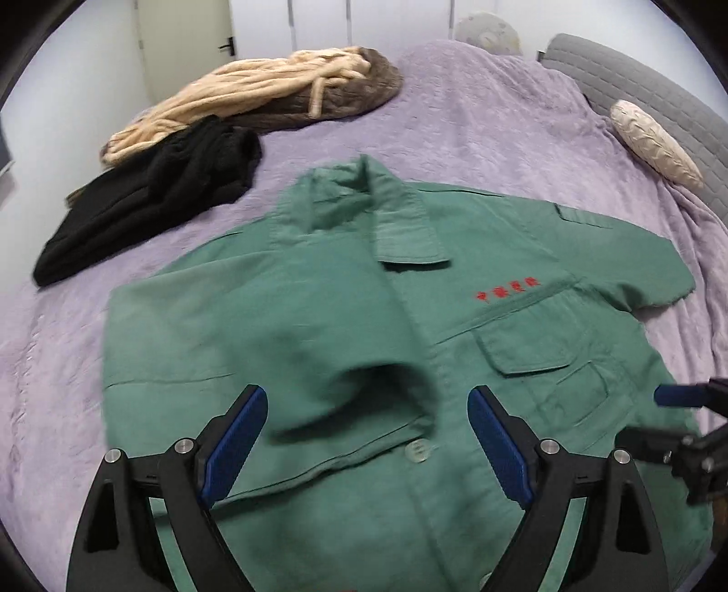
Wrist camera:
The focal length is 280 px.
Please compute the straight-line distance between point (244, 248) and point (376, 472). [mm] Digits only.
218
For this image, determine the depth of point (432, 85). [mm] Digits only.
492
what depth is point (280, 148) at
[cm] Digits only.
40.7
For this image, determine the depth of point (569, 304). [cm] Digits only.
21.6
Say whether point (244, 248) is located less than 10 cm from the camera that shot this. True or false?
False.
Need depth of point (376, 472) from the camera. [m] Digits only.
0.152
